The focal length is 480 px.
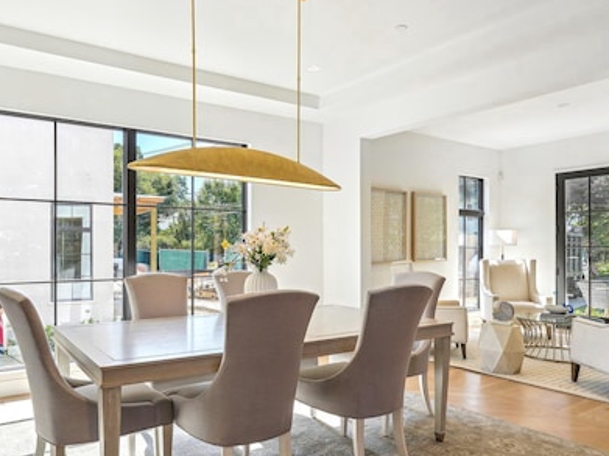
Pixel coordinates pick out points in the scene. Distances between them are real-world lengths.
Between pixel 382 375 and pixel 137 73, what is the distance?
308cm

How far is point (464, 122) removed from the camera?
652cm

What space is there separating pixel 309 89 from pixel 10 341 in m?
3.66

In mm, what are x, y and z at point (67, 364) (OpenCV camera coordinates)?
(-1324, 765, 2522)

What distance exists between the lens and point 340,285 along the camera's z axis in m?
5.54

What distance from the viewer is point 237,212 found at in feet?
17.0

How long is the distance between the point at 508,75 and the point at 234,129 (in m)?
2.50

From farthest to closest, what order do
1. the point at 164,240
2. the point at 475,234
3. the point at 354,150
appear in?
the point at 475,234, the point at 354,150, the point at 164,240

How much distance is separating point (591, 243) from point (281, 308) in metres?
6.75

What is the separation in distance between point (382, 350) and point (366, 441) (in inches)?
37.0

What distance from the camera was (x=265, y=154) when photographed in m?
2.74

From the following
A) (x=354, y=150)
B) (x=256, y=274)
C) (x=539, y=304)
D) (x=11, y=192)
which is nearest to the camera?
(x=256, y=274)

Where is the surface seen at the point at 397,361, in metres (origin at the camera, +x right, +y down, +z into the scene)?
(0.46, 0.68, 2.50)

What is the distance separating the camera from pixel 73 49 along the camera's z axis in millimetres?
3591

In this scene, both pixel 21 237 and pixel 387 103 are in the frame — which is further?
pixel 387 103

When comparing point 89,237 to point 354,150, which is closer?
point 89,237

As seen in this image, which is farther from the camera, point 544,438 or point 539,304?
point 539,304

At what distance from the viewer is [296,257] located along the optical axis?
18.0 ft

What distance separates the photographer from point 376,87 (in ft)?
15.8

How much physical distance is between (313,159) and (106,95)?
8.01 feet

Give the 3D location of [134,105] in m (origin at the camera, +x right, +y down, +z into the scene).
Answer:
(-1.57, -1.12, 4.36)

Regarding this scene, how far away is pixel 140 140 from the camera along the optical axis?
14.7 ft

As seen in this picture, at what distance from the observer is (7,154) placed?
148 inches
